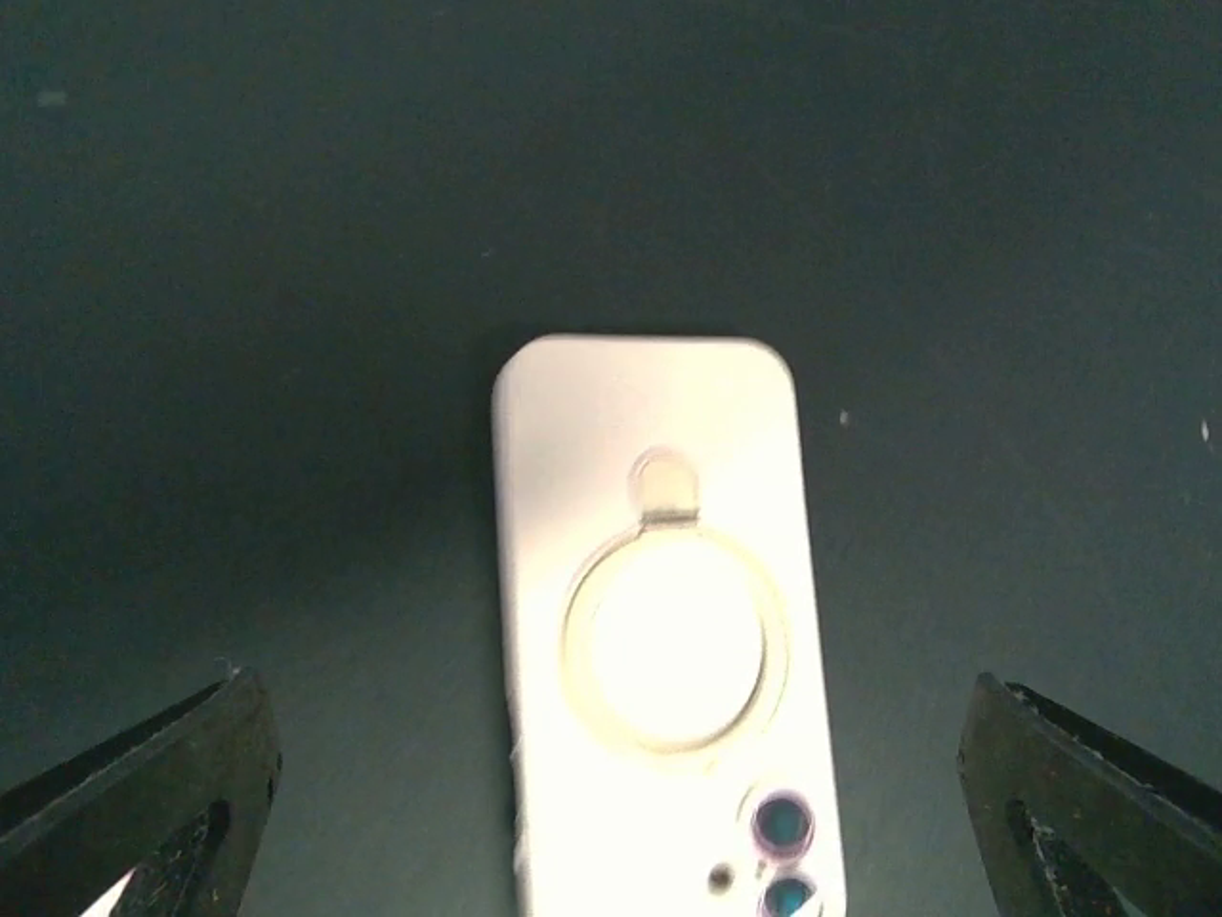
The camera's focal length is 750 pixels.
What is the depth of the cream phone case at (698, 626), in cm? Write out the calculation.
Physical size ≈ 7.6 cm
Edge pixels: (505, 636), (816, 620)
Size in pixels = √((816 − 505)² + (636 − 620)²) = 311 px
Distance = focal length × physical size ÷ size in pixels = 750 × 7.6 ÷ 311 = 18.3 cm
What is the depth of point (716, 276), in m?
0.203
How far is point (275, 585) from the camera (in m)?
0.162
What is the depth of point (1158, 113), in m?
0.260
